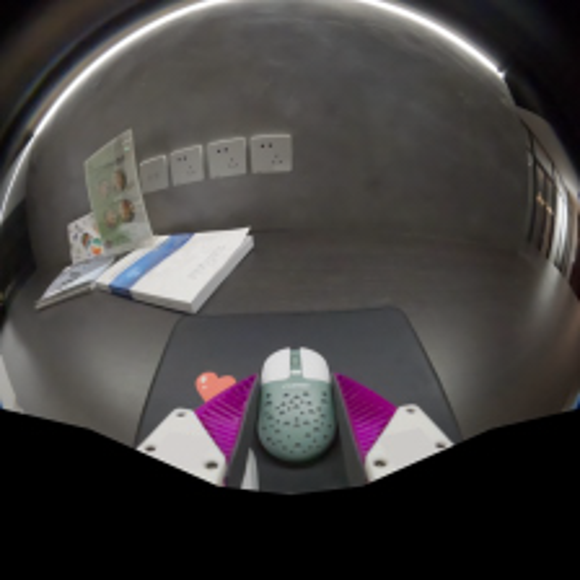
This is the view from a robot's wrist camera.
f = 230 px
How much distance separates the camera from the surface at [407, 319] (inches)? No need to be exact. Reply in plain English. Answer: Measured from the camera, the surface at [407, 319] is 11 in away.
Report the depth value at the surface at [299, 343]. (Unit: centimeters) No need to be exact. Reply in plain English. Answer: In this image, the depth of the surface at [299, 343] is roughly 25 cm.
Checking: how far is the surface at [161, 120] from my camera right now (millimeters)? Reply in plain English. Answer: The surface at [161, 120] appears at a camera distance of 363 mm.
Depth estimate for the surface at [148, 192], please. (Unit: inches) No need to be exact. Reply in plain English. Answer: The range from the camera to the surface at [148, 192] is 18 in.
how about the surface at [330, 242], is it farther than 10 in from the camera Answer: yep
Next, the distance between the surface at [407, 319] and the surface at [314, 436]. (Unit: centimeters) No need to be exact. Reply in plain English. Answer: Going straight from the surface at [407, 319] to the surface at [314, 436] covers 20 cm.
